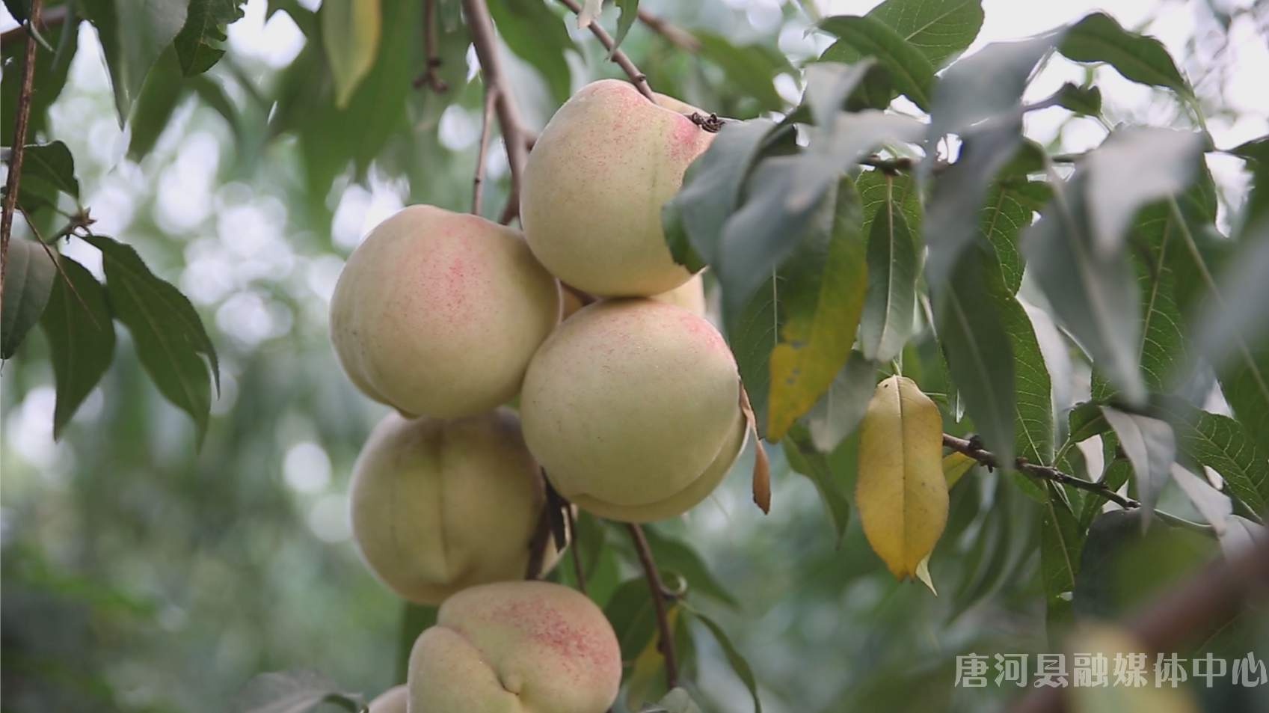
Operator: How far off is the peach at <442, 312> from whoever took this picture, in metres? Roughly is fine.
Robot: 0.53 m
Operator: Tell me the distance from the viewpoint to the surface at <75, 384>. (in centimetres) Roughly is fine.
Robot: 60 cm
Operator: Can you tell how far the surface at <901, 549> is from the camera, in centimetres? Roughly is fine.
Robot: 48 cm
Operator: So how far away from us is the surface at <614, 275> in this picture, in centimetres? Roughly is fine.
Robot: 52 cm
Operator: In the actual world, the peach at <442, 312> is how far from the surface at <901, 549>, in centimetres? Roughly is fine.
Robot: 17 cm
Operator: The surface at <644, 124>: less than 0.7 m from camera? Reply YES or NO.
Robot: YES
